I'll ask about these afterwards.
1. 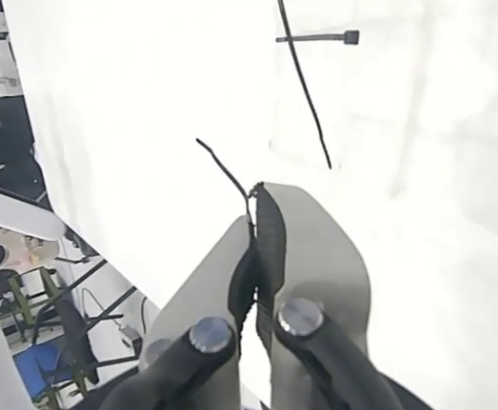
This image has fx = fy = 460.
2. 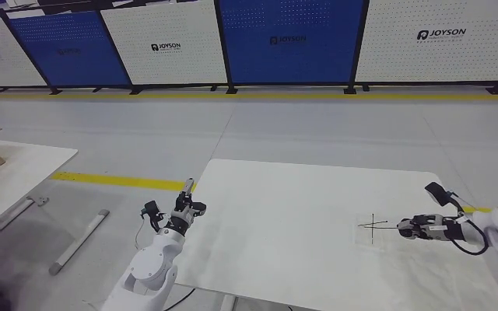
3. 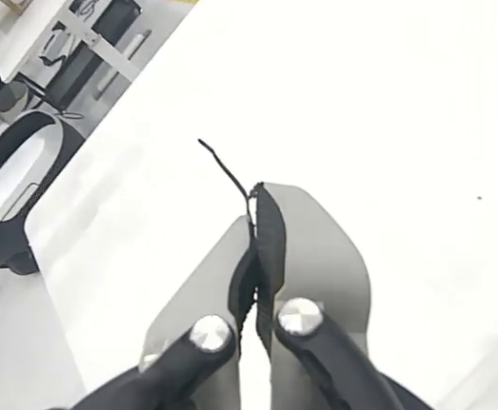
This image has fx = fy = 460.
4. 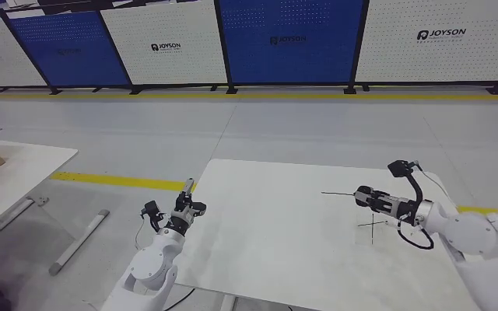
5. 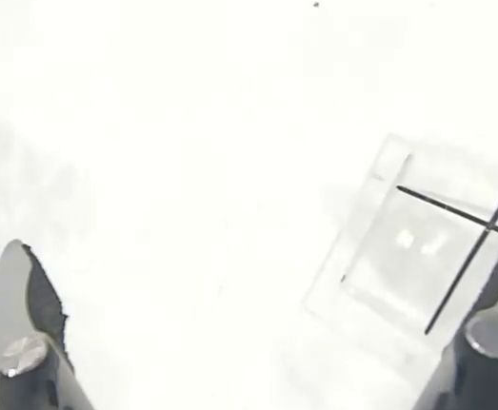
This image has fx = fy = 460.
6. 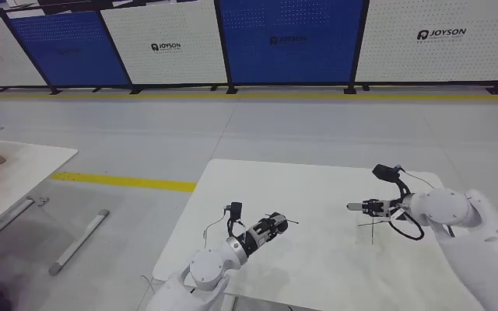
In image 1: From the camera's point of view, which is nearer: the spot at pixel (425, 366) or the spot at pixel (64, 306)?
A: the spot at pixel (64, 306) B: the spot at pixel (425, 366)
B
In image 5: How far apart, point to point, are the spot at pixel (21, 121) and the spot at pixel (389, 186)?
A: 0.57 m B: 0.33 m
B
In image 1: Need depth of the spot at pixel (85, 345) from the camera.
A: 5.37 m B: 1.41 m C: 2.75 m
C
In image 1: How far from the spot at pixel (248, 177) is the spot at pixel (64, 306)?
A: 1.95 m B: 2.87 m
B
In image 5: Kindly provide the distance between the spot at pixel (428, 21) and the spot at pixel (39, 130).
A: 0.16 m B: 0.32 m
B
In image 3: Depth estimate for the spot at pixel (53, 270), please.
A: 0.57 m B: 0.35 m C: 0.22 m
A
